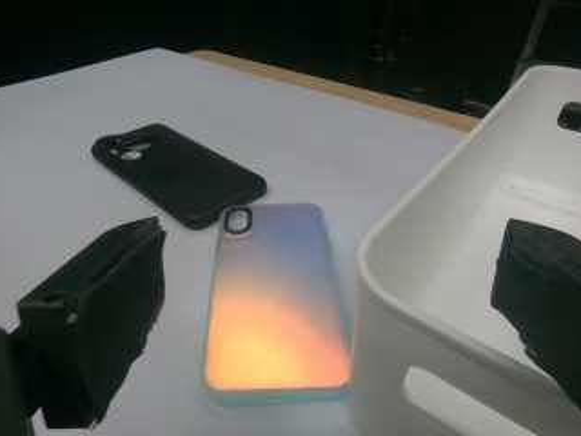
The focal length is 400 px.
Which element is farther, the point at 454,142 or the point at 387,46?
the point at 387,46

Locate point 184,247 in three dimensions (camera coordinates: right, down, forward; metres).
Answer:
(-0.071, 0.020, 0.264)

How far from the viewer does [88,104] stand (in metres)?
0.462

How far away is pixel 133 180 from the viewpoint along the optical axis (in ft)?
1.034

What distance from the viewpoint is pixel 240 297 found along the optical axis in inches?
9.05

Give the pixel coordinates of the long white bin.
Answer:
(485, 273)

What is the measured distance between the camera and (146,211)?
0.295 metres

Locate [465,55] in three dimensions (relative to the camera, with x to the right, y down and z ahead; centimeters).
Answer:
(69.3, -64.3, 155.5)

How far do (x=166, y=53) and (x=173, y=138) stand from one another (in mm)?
342

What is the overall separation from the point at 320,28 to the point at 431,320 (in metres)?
1.607

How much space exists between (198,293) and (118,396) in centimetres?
6.9

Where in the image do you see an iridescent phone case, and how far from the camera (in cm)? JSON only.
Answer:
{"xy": [278, 297], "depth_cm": 23.1}

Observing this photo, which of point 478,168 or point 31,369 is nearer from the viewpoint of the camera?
point 31,369

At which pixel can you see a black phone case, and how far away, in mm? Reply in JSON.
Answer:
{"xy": [177, 173], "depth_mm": 322}

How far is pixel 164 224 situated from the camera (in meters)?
0.284

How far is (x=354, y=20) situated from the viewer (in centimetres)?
142.7

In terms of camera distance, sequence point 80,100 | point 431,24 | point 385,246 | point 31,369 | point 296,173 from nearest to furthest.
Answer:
point 31,369, point 385,246, point 296,173, point 80,100, point 431,24

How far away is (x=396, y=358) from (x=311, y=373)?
8.4 centimetres

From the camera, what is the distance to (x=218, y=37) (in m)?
1.552

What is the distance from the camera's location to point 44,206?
0.300 metres
